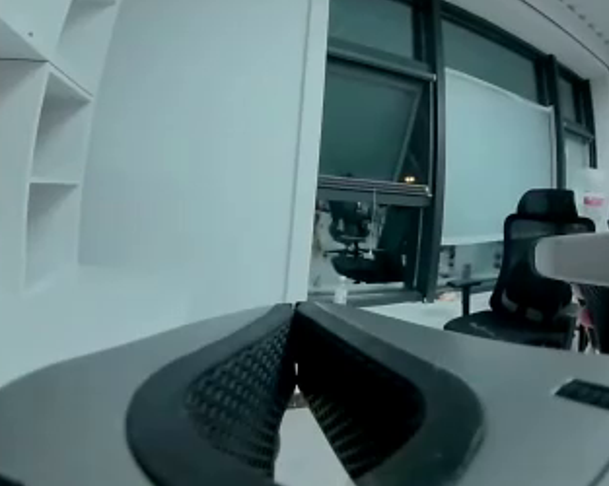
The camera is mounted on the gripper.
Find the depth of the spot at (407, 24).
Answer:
1630mm
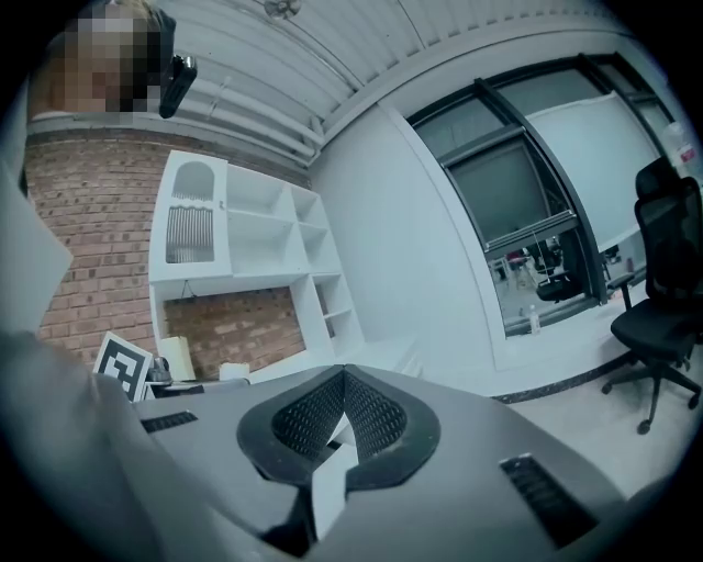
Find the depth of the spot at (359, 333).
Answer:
1040mm
